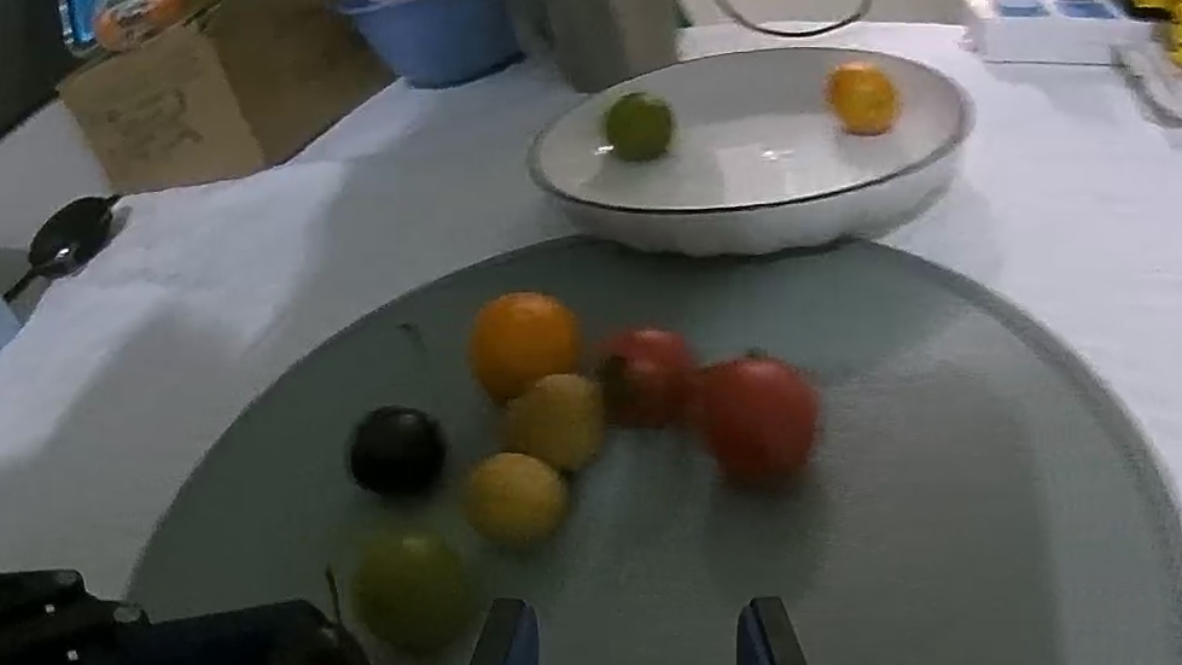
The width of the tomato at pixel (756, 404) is 28 millimeters.
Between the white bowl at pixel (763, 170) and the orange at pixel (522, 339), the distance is 143 millimeters.
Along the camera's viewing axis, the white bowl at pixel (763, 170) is 292 millimeters out.
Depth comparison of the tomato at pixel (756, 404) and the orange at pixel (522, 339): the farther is the orange.
